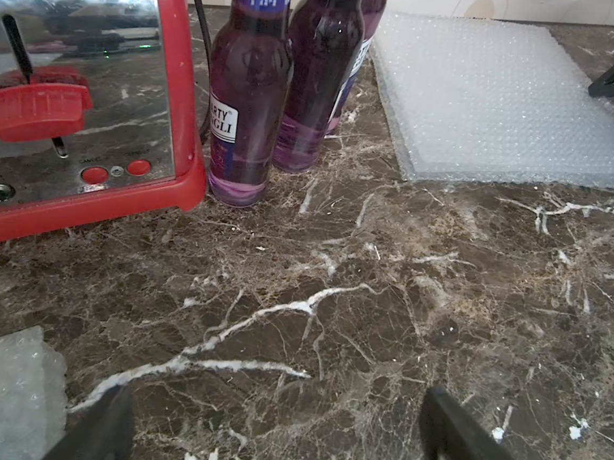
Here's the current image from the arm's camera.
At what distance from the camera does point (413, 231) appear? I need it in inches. Approximately 13.6 in.
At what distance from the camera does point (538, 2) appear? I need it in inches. Approximately 24.2 in.
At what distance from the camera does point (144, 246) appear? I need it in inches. Approximately 10.9 in.
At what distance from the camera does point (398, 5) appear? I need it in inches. Approximately 21.7 in.
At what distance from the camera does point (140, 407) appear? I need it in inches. Approximately 9.1 in.
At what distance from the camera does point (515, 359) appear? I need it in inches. Approximately 12.2 in.
